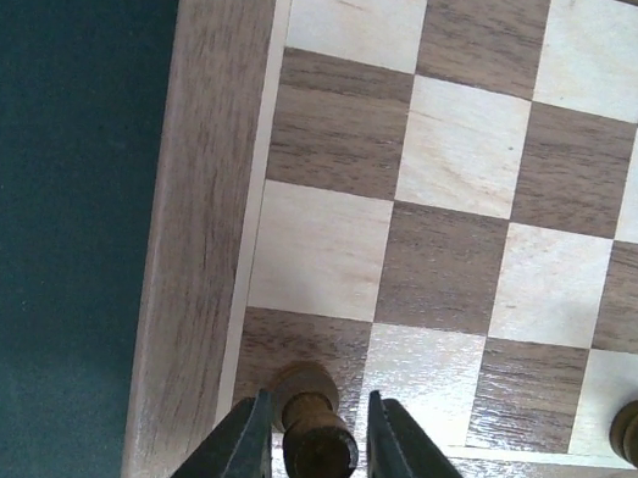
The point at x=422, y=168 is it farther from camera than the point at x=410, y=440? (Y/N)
Y
